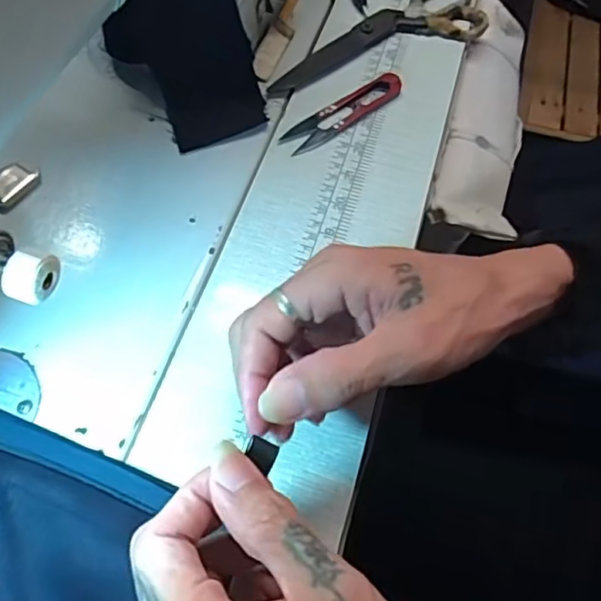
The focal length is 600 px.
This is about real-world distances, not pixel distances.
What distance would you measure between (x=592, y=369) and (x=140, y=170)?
0.420 meters

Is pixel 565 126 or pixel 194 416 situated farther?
pixel 565 126

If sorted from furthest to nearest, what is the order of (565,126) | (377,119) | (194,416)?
(565,126)
(377,119)
(194,416)

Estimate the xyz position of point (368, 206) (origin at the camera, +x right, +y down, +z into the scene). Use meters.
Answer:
(0.044, -0.063, 0.388)

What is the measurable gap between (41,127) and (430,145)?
0.886 ft

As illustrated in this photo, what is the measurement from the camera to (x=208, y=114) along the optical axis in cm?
41.6

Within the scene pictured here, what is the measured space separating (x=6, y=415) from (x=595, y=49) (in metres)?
1.023

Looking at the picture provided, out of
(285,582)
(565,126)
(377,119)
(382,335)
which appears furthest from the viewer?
(565,126)

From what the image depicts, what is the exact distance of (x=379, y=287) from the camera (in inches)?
9.91

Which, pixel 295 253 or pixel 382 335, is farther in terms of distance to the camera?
pixel 295 253

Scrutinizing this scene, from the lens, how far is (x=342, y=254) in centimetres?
25.8

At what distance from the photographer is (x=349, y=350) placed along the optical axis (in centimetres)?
24.5

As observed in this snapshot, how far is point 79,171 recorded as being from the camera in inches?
15.49

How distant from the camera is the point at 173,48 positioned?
0.402 metres

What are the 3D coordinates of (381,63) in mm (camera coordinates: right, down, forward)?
(63, -185, 452)

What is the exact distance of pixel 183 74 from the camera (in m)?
0.410

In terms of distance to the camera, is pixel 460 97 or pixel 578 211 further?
pixel 578 211

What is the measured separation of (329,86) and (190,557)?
0.338 metres

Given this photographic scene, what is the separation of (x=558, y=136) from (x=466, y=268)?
718mm

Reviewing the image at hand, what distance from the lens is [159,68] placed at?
41.1cm

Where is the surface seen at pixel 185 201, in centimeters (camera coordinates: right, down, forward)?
(-7.5, -6.6, 38.9)

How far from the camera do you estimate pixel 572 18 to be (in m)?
0.980

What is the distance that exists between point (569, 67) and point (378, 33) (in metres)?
0.624
